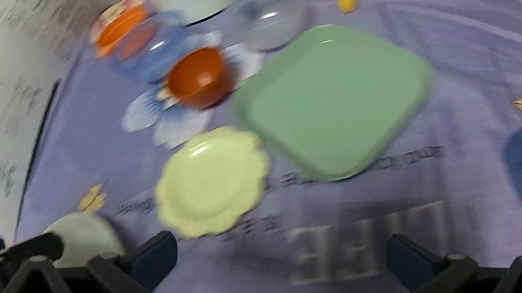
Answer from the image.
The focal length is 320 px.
Question: Looking at the gripper camera image, is the yellow scalloped dish at [211, 182] narrower than 60 mm? True or false?
Answer: false

Question: Where is the orange bowl at [213, 83] vertically in the frame compared to the yellow scalloped dish at [211, 182], up or down?
Answer: up

